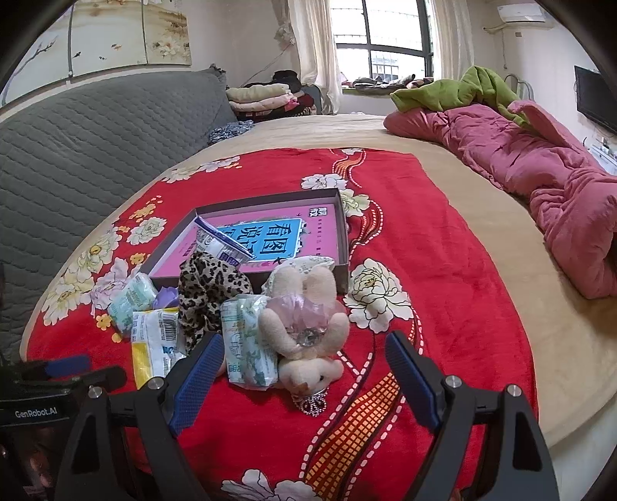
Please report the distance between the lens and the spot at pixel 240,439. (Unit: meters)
0.156 meters or so.

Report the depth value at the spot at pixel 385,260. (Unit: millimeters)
Estimated at 301 millimeters.

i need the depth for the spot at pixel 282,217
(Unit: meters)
Estimated at 0.412 meters.

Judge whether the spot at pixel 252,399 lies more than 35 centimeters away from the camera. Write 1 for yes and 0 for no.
0

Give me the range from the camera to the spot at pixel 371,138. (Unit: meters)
Around 0.838 meters.

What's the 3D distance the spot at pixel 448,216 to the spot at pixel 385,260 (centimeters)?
That's roughly 17.1 centimeters.

